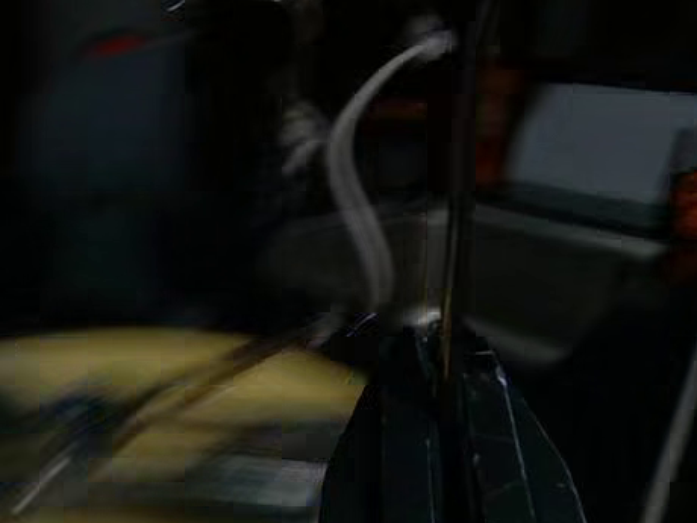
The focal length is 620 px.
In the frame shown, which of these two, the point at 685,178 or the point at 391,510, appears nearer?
the point at 391,510

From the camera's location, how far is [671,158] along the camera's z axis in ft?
2.608

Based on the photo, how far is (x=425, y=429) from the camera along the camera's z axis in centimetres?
8.0

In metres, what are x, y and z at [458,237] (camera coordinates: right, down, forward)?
(0.017, -0.004, 0.093)

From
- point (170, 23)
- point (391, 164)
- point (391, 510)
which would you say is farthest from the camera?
point (391, 164)

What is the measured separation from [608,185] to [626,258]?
12.2 centimetres

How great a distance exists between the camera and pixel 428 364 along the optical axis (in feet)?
0.300

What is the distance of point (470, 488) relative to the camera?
72 millimetres

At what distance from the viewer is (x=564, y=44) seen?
0.860 m

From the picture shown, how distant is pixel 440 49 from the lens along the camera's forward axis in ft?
2.030

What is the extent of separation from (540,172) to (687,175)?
19.2 cm

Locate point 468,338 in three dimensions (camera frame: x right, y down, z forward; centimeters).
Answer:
(1.8, 1.2, 9.2)

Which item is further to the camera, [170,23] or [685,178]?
[685,178]

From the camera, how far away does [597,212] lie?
0.800m

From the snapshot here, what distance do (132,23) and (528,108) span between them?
1.896ft

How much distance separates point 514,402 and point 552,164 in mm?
832

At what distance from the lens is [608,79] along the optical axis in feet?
2.732

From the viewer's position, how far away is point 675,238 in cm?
77.4

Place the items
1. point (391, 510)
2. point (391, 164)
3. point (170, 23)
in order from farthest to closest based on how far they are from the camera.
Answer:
1. point (391, 164)
2. point (170, 23)
3. point (391, 510)

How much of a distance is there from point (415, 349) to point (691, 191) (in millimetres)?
834

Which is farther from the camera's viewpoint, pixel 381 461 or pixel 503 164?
pixel 503 164

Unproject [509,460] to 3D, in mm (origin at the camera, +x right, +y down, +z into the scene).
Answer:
(20, 24, 73)
